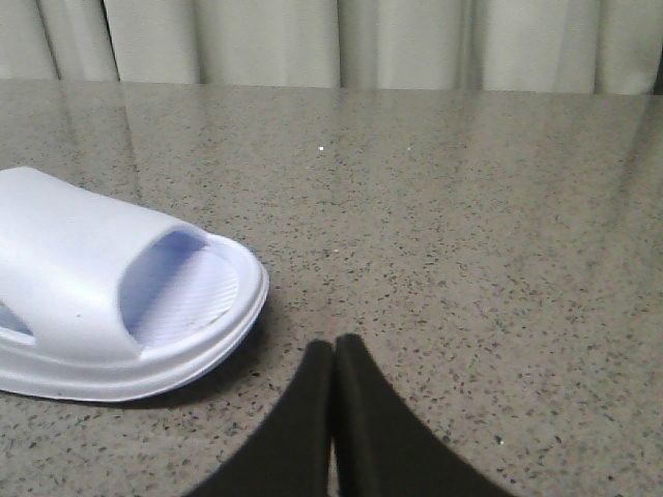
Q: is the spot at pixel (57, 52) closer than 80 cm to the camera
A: yes
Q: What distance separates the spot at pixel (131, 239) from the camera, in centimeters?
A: 20.1 cm
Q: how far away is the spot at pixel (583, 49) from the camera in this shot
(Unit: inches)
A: 22.6 in
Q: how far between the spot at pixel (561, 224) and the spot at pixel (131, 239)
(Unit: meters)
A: 0.243 m
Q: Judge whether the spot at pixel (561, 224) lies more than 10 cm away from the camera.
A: yes
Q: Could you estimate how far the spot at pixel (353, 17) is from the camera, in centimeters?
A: 57.3 cm
